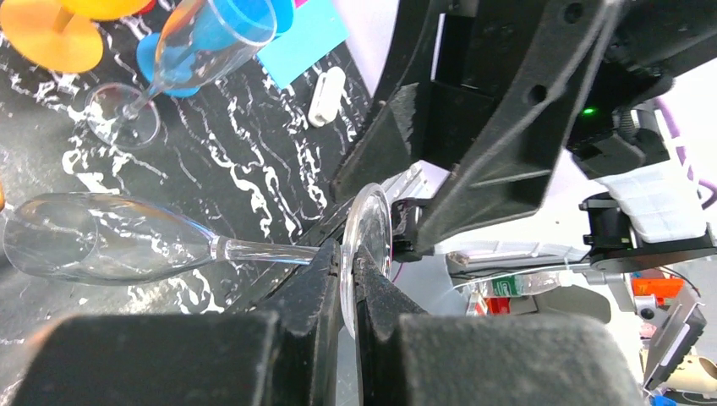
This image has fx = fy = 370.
how far away is the surface at (80, 328) from the camera in this shot
Report lengths in millimeters.
It's about 33 mm away.
I'm checking: the surface at (467, 88) further than 100 mm from the camera? Answer yes or no.
Yes
how far is the surface at (80, 328) from the surface at (662, 72) in real life
Report lengths in millimeters.
Approximately 295 mm.
what depth is the surface at (662, 72) at
Report lengths in millimeters.
217 mm, roughly.
Judging from the image, how far is the surface at (588, 123) from the surface at (566, 60), in millimeters?
It comes to 144 mm.
